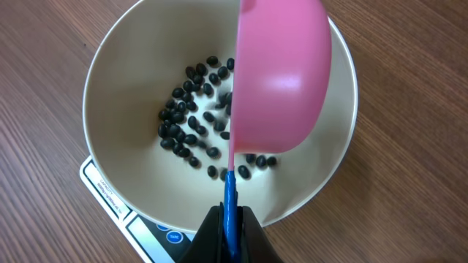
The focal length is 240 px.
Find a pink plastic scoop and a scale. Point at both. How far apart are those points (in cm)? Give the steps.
Pink plastic scoop: at (283, 50), depth ≈ 8.5 cm
Scale: at (159, 244), depth ≈ 21.0 cm
Difference in the image plane ≈ 15.4 cm
Depth difference = 21.0 - 8.5 = 12.5 cm
Distance = sqrt(difference in the image plane^2 + depth difference^2) = sqrt(15.4^2 + 12.5^2) = 19.8 cm
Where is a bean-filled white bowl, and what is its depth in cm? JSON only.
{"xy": [171, 32], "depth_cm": 18.4}
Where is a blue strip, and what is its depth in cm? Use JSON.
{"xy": [229, 223], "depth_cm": 7.7}
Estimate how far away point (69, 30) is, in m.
0.293
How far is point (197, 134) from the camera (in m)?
0.205
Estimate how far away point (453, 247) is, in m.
0.199
